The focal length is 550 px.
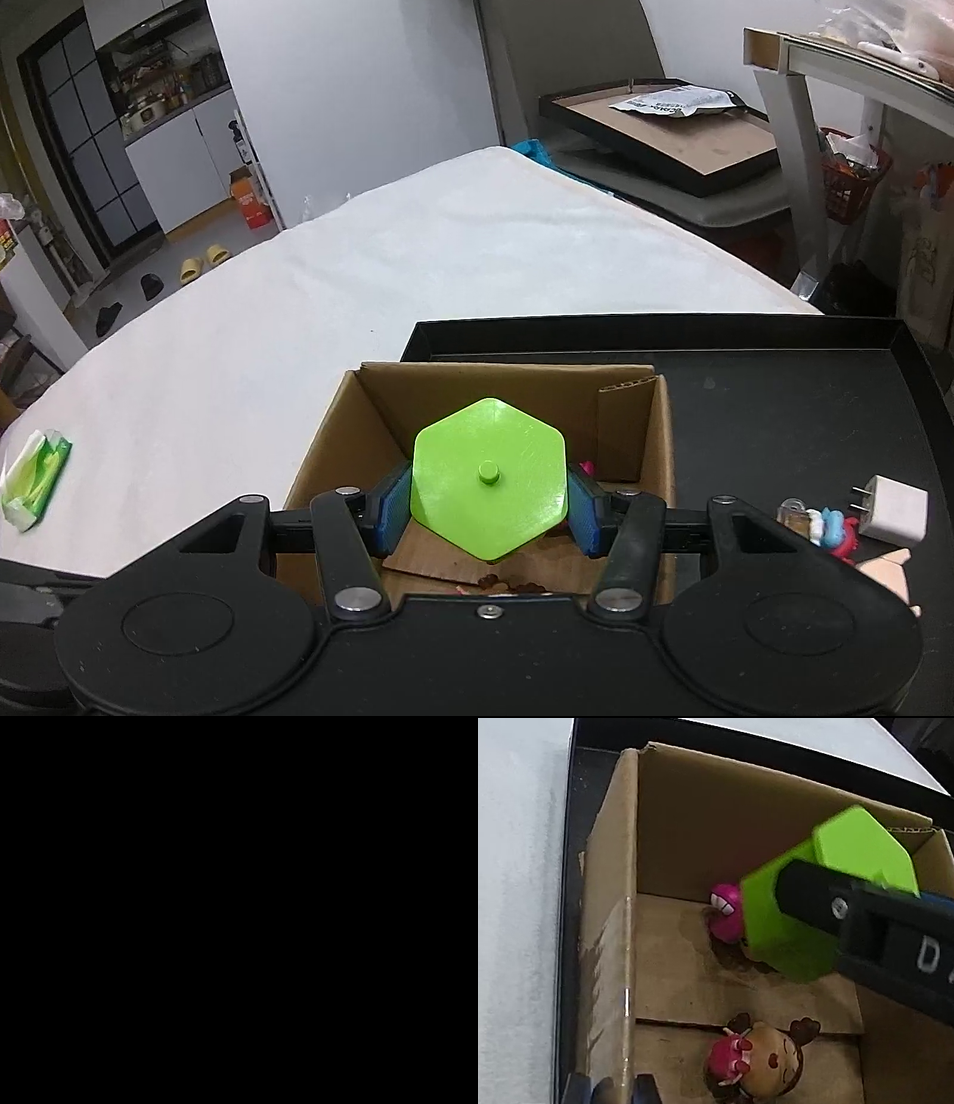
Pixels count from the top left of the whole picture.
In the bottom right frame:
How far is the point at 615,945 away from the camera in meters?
0.157

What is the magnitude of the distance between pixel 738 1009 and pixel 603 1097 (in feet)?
0.399

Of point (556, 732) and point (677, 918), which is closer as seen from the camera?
point (677, 918)

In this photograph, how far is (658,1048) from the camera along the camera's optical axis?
23.2 centimetres

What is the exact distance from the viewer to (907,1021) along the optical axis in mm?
244

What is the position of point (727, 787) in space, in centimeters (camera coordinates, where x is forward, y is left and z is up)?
(21.1, -0.5, 4.8)

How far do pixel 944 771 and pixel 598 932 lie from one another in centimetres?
84.8

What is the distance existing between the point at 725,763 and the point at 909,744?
630mm

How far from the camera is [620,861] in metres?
0.168

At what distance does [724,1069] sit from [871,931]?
113mm

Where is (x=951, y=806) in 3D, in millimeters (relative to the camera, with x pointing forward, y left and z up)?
(400, -190, 84)

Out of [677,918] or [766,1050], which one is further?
[677,918]

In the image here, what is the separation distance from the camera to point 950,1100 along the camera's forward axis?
0.201 metres

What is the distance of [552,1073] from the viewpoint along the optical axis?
0.206 meters

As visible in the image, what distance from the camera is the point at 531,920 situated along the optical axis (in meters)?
0.246

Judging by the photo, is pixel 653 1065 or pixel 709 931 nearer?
pixel 653 1065

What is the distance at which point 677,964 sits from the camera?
253 mm
